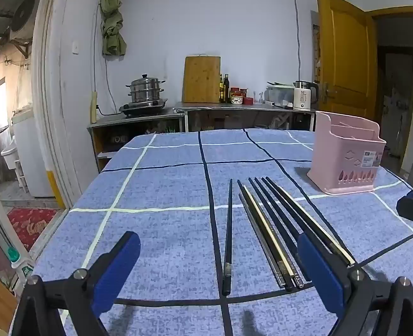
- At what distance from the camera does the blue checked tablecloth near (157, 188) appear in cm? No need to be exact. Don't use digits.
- Thirty-five centimetres
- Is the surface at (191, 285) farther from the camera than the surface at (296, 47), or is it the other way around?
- The surface at (296, 47)
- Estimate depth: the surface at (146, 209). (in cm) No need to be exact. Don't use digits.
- Twenty-nine centimetres
